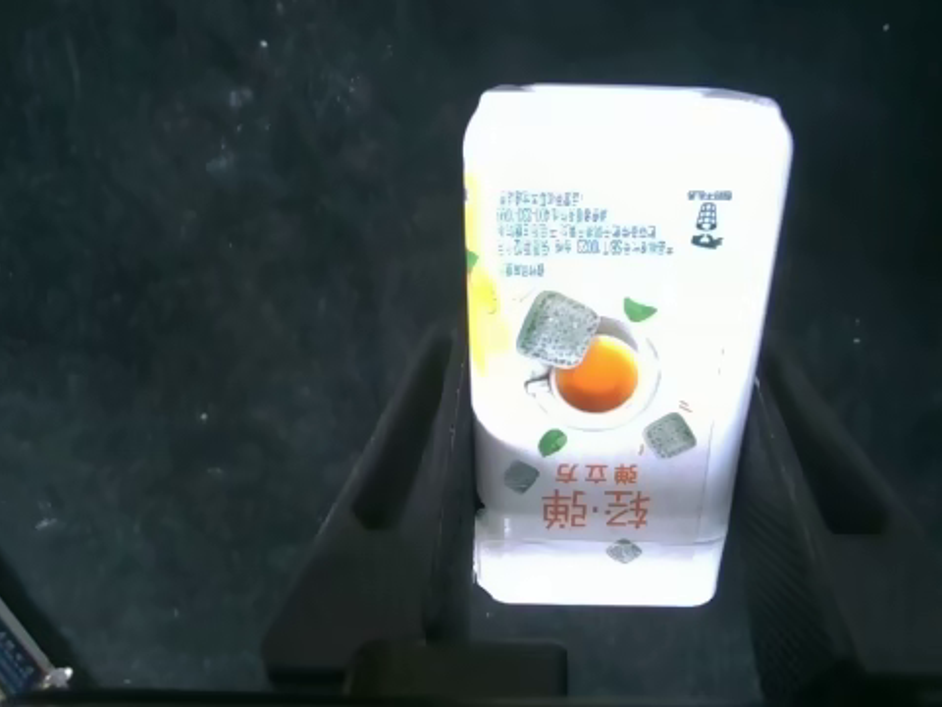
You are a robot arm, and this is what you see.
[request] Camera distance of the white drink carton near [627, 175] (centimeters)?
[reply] Approximately 8.9 cm.
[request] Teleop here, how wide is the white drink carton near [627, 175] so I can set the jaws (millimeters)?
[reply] About 45 mm, judging by the image.
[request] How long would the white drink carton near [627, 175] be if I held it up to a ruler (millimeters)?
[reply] It measures roughly 90 mm.
